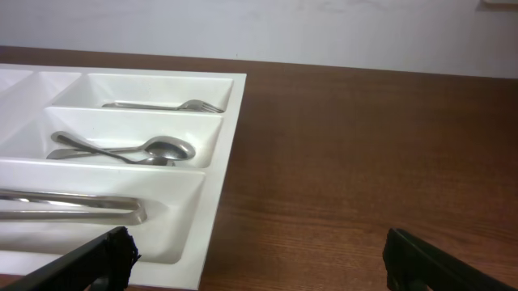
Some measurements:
[request] fingers to the shiny metal utensil at (133, 217) how far
[reply] approx. 24.7 cm
[request] fingers to the small spoon at (63, 137) how far
[reply] approx. 39.9 cm
